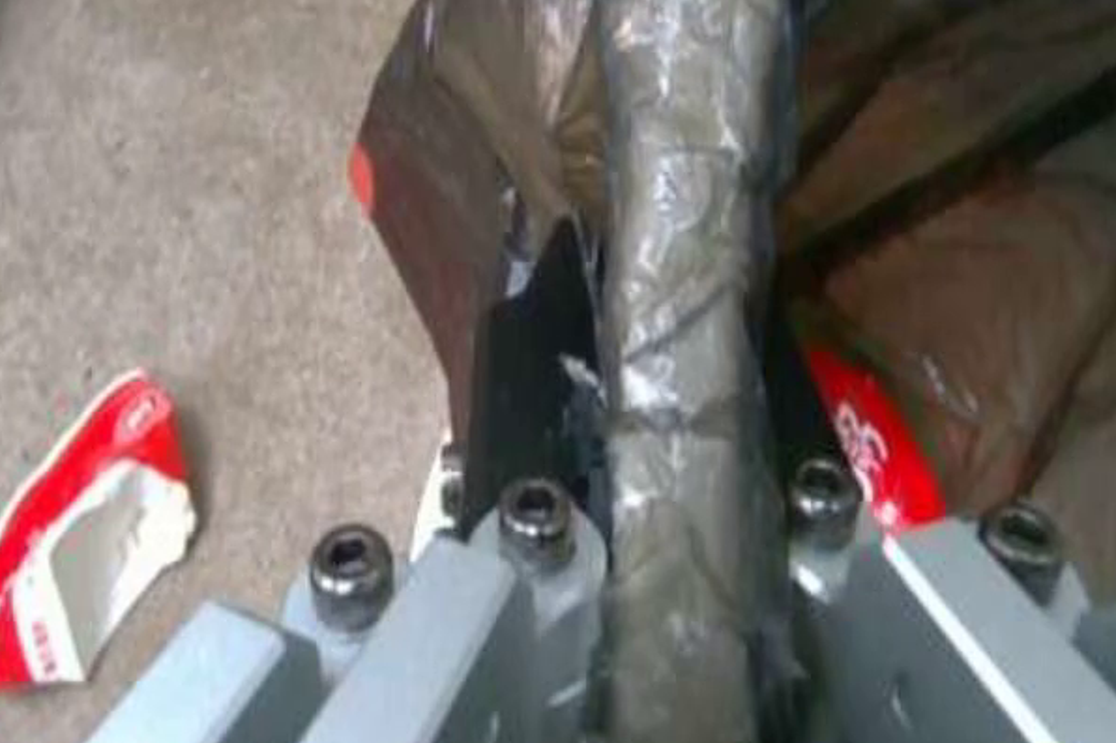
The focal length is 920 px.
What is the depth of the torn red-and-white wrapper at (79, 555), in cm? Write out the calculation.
Actual size ≈ 8.7 cm
Edges: (9, 500), (135, 600)
Apparent size = sqrt((135 - 9)^2 + (600 - 500)^2) = 161 px
Distance = focal length * actual size / apparent size = 920 * 8.7 / 161 = 49.7 cm
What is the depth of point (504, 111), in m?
0.147
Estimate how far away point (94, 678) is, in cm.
50.9
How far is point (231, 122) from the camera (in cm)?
69.7
